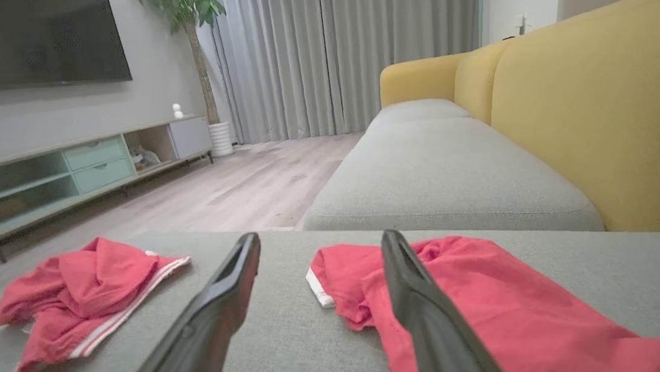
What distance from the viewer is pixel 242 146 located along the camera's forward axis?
393.5 cm

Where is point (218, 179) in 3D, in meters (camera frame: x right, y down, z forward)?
(-0.910, -0.048, 2.440)

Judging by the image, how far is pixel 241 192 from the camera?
79.44 inches

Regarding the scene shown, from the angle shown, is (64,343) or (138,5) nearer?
(64,343)

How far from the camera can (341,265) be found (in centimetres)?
28.3

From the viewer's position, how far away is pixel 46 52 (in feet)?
6.245

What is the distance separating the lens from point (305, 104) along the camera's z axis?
384.1 cm

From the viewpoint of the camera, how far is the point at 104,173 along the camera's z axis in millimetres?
1985

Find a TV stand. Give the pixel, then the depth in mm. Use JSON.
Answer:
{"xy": [48, 175], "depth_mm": 1789}

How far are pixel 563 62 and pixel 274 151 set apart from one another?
279.3 cm

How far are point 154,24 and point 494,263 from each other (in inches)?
143.07

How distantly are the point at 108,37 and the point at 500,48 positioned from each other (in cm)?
273.4

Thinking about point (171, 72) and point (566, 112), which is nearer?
point (566, 112)

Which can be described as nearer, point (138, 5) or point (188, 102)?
point (138, 5)

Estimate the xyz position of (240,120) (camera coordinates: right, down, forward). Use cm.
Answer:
(-119.6, -87.4, 408.5)

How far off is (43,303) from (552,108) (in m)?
1.053

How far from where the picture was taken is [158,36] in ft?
9.786

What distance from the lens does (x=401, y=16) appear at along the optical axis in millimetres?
3338
